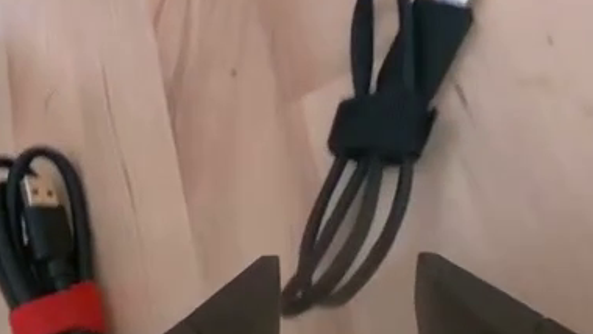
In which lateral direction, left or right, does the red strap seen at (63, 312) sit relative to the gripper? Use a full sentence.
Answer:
Horizontally, the red strap seen at (63, 312) is offset from the gripper to the left.
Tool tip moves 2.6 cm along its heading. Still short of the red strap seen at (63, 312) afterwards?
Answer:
yep
